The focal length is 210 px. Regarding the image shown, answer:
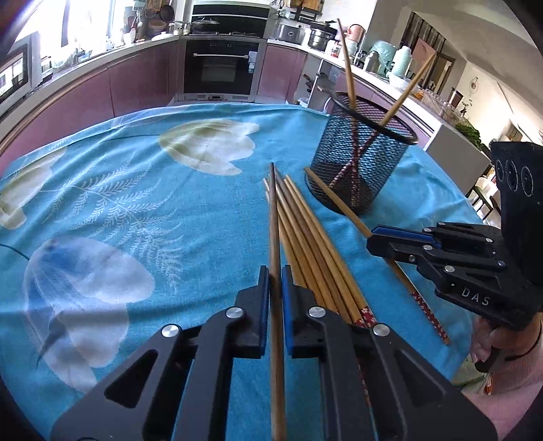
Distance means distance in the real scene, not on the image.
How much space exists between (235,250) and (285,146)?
16.3cm

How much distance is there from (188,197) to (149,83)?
157.3 centimetres

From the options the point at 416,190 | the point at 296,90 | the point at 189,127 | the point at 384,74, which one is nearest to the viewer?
the point at 189,127

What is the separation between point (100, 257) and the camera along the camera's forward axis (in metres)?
0.12

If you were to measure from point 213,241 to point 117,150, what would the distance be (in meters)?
0.18

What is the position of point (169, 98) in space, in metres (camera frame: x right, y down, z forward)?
(-1.067, -1.234, 1.690)

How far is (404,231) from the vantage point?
141 millimetres

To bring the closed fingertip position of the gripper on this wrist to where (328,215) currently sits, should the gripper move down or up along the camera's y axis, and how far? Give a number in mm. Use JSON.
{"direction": "up", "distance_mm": 38}

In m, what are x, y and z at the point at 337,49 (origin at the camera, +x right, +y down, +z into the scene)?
(0.534, -1.423, 1.262)

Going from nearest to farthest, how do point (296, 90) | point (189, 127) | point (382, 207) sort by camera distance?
1. point (382, 207)
2. point (189, 127)
3. point (296, 90)

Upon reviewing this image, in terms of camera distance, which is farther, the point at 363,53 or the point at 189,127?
the point at 363,53

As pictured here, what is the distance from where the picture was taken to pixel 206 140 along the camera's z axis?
0.762ft

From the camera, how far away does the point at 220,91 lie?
6.346ft

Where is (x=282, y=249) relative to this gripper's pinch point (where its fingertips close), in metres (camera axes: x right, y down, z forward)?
(0.007, -0.011, 0.032)

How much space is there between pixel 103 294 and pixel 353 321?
0.582 ft

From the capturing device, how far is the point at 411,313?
0.463ft

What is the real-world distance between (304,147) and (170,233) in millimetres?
199

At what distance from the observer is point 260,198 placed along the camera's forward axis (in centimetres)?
19.1

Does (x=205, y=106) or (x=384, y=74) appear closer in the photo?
(x=205, y=106)

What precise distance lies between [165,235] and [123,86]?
1.19m

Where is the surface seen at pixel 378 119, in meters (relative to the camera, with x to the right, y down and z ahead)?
(0.111, -0.106, 0.184)

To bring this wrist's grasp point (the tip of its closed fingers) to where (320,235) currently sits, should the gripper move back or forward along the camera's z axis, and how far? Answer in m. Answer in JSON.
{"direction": "forward", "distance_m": 0.040}

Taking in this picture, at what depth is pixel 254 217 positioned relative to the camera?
0.18 m

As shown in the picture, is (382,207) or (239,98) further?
(239,98)

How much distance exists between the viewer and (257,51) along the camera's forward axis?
1604 millimetres

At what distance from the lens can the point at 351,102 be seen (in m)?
0.17

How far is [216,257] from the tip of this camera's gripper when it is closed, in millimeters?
44
